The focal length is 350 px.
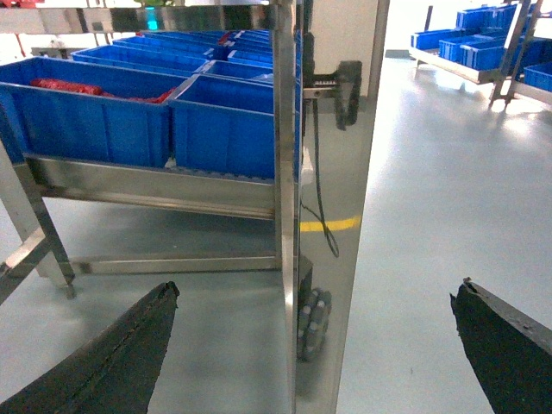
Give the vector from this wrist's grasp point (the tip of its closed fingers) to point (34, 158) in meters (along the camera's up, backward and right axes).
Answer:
(0.158, -0.714, -0.589)

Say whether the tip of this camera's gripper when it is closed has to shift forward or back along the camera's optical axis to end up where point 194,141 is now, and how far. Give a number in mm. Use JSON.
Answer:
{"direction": "forward", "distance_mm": 760}

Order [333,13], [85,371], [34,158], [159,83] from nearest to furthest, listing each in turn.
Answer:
1. [85,371]
2. [333,13]
3. [34,158]
4. [159,83]

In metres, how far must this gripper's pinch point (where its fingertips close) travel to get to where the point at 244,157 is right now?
0.82

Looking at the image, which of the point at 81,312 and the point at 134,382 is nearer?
the point at 134,382

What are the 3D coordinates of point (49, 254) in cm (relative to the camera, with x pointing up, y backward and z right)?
(-9.0, -80.7, -53.9)

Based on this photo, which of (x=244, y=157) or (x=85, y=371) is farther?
(x=244, y=157)

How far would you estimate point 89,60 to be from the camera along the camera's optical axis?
4.025 feet

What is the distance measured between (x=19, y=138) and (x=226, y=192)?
50.7 cm

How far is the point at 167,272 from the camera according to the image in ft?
3.19

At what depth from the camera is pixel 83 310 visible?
86.9cm

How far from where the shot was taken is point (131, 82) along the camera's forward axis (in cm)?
107.7

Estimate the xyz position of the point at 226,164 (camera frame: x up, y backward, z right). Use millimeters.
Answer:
(132, -901, -141)

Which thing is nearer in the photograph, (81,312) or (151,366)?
(151,366)

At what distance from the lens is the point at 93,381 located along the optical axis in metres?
0.07

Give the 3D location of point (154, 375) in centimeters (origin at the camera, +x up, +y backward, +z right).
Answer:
(-4.2, -9.1, -3.3)

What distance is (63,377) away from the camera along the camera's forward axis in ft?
0.22

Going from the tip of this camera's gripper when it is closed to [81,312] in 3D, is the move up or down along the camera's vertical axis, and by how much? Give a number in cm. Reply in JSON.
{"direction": "down", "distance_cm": 22.0}

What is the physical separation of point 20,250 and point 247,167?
0.54 metres

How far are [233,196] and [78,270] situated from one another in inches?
18.87

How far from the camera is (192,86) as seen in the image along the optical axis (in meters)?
0.98

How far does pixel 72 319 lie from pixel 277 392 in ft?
1.76

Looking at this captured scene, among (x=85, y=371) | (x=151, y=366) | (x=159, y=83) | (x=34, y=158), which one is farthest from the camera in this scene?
(x=159, y=83)

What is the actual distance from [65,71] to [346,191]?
1197 mm

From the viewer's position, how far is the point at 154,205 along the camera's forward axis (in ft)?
2.96

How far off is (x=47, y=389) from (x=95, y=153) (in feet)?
3.03

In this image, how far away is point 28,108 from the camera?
806 millimetres
